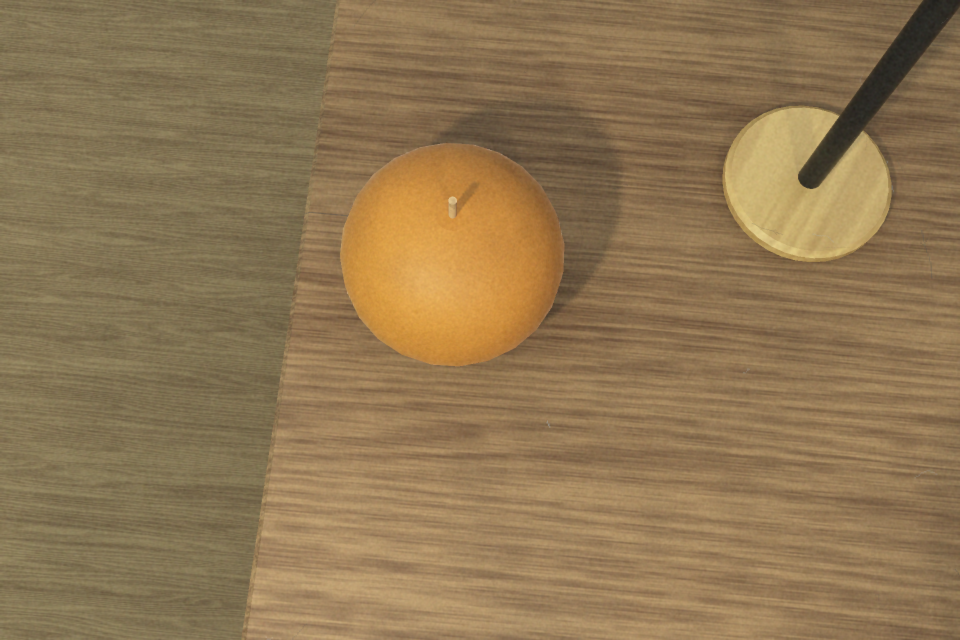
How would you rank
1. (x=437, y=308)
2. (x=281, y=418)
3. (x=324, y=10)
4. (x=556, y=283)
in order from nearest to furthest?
(x=437, y=308) → (x=556, y=283) → (x=281, y=418) → (x=324, y=10)

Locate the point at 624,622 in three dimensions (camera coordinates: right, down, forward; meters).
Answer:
(0.048, 0.100, 0.345)

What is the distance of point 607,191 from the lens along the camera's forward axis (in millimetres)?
392

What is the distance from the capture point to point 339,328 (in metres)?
0.374

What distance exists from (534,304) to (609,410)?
0.201ft

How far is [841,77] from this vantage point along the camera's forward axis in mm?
410

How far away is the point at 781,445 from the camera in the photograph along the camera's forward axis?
1.196 ft

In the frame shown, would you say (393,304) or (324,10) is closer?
(393,304)

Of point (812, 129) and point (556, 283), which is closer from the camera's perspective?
point (556, 283)

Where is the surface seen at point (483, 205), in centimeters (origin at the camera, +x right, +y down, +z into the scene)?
(0.1, -3.5, 31.7)

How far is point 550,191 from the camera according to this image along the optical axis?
0.392 meters

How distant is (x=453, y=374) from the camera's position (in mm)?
369

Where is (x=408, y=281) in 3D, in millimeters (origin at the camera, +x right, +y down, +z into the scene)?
(-21, -12, 314)

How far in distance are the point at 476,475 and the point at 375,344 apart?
0.059 metres

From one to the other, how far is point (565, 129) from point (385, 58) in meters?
0.076

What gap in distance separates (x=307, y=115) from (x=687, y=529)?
0.862 meters

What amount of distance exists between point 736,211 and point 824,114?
0.053 meters

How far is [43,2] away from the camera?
115.9 cm

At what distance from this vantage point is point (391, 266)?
1.035ft

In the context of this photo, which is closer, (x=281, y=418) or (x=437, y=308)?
(x=437, y=308)

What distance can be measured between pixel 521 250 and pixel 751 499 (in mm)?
122

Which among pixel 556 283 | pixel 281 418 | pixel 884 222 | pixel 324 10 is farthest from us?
pixel 324 10

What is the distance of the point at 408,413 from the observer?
365 millimetres
